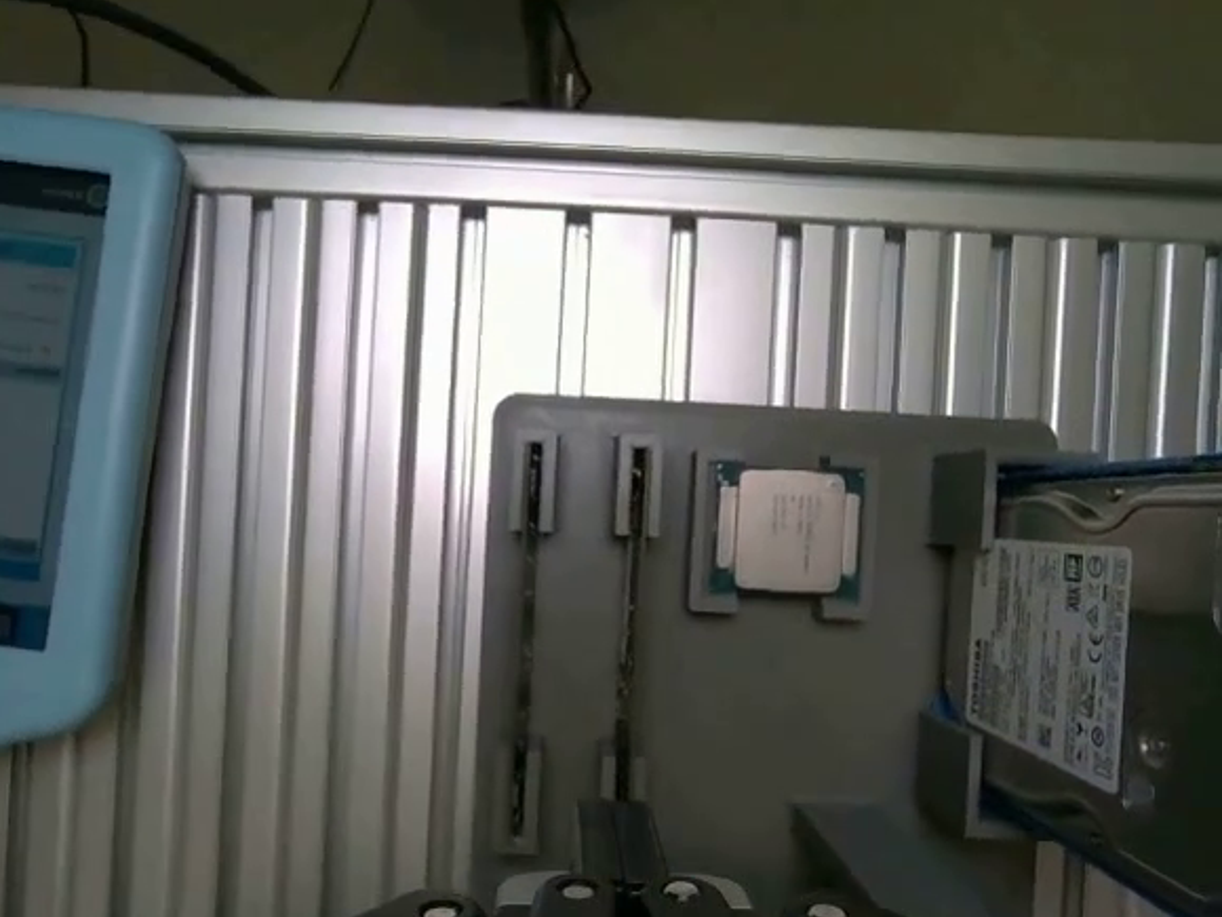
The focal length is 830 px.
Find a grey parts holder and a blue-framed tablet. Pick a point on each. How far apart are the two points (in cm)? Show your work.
Grey parts holder: at (770, 705), depth ≈ 30.2 cm
Blue-framed tablet: at (26, 224), depth ≈ 28.1 cm
Offset in the image plane ≈ 31.0 cm
Depth offset = 30.2 - 28.1 = 2.1 cm
Distance = √(offset in the image plane² + depth offset²) = √(31.0² + 2.1²) = 31.1 cm
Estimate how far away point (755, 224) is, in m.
0.31
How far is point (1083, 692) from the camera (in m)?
0.22
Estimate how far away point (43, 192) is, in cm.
28.0
